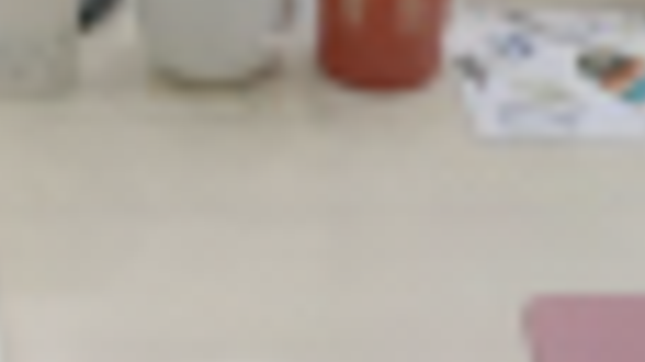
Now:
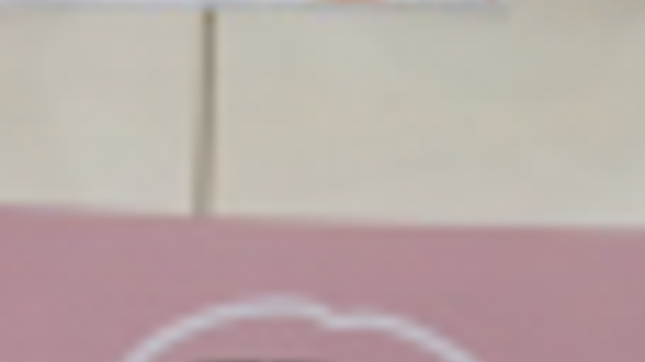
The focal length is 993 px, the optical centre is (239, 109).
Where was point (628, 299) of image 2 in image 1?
out of view
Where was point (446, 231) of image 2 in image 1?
out of view
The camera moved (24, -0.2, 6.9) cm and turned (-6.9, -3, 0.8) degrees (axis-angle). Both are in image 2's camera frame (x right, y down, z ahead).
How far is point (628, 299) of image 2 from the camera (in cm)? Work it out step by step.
Same point in image 1: out of view, so can't triangulate
Depth by eye ≈ 25.3 cm
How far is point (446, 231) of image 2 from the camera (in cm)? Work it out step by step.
Same point in image 1: out of view, so can't triangulate
Depth by eye ≈ 27.6 cm
